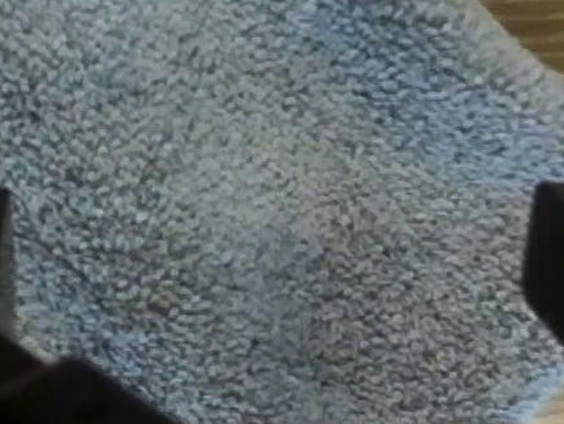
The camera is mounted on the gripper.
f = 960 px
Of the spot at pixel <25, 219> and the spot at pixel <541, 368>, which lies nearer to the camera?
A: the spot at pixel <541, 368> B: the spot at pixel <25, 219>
B: the spot at pixel <25, 219>

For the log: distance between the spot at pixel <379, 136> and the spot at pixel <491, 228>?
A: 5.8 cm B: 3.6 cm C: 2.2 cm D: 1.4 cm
B: 3.6 cm

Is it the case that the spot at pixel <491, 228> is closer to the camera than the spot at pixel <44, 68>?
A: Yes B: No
B: No

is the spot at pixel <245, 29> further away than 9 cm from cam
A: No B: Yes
B: Yes

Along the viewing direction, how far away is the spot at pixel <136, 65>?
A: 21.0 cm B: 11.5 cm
A: 21.0 cm

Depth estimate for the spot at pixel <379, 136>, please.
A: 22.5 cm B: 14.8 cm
A: 22.5 cm

